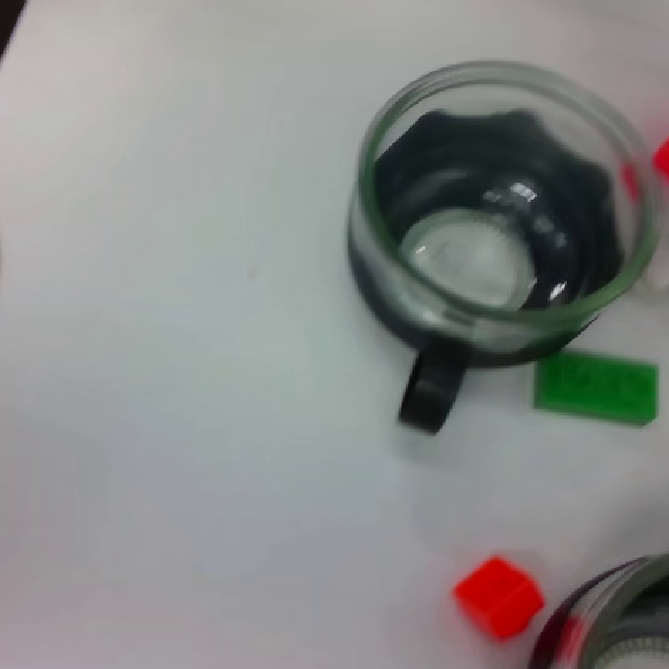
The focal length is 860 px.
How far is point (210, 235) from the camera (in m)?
0.266
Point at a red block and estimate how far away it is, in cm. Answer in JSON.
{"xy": [497, 598], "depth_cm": 22.4}
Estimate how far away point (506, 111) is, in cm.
24.4
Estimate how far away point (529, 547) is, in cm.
23.7
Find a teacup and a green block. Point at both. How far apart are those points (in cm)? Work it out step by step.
Teacup: at (490, 229), depth: about 26.7 cm
Green block: at (597, 388), depth: about 25.0 cm
Difference across the image: about 5.5 cm
Depth difference = 26.7 - 25.0 = 1.7 cm
Distance = sqrt(difference across the image^2 + depth difference^2) = sqrt(5.5^2 + 1.7^2) = 5.8 cm
